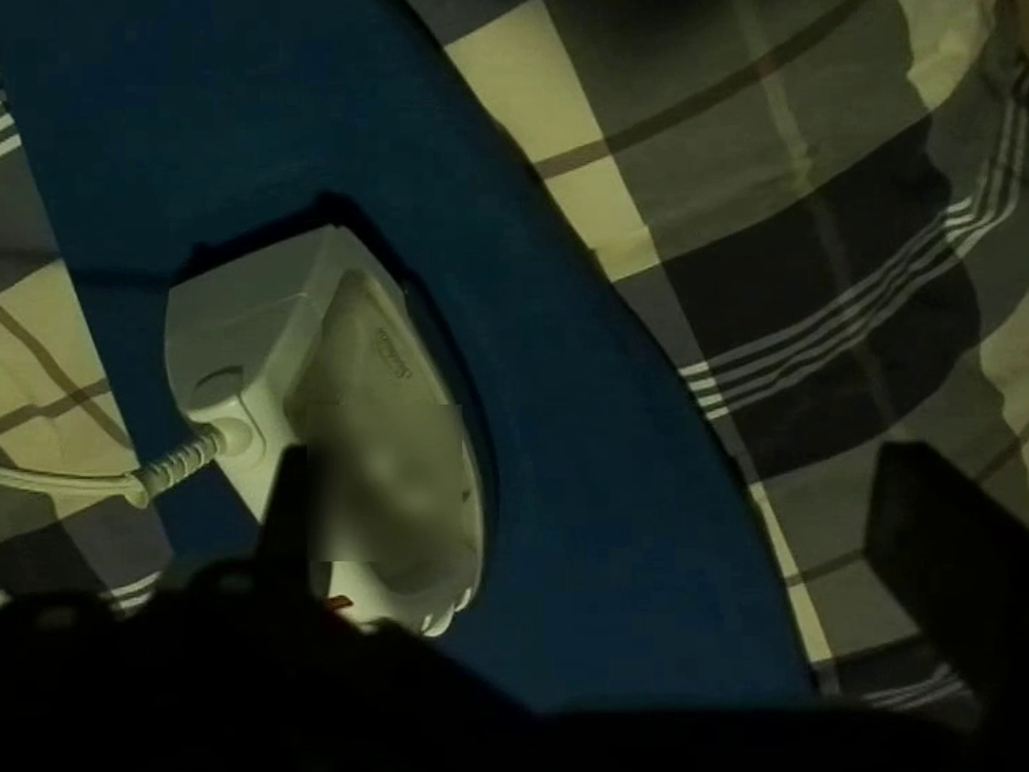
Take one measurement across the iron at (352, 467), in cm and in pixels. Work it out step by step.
Actual span ≈ 21.0 cm
Opposite edges: (239, 256), (442, 632)
Span in pixels = √((442 − 239)² + (632 − 256)²) = 427 px
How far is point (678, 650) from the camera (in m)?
0.598
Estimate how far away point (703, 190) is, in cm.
47.8
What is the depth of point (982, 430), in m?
0.580
